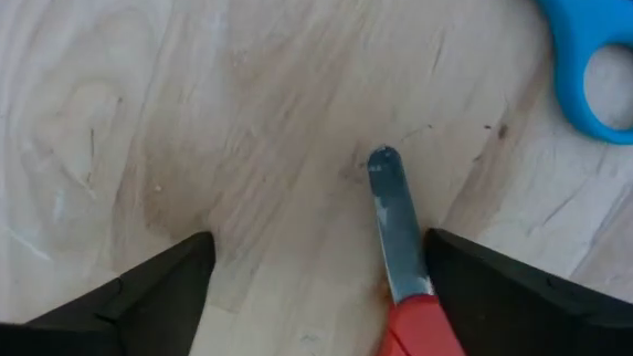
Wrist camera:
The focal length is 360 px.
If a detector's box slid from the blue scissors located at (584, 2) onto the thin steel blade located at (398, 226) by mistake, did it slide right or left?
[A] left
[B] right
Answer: [A]
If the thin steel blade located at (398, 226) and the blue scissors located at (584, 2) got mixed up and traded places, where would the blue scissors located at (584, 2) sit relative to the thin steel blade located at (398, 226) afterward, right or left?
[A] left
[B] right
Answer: [A]
